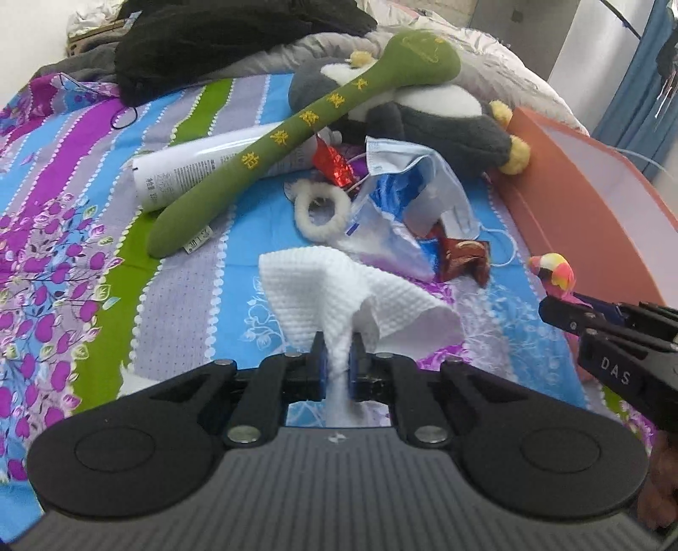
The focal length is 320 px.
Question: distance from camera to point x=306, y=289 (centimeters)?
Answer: Roughly 15.3 centimeters

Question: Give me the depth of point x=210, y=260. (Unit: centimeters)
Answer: Roughly 25.9 centimeters

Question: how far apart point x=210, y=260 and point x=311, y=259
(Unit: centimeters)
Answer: Roughly 14.1 centimeters

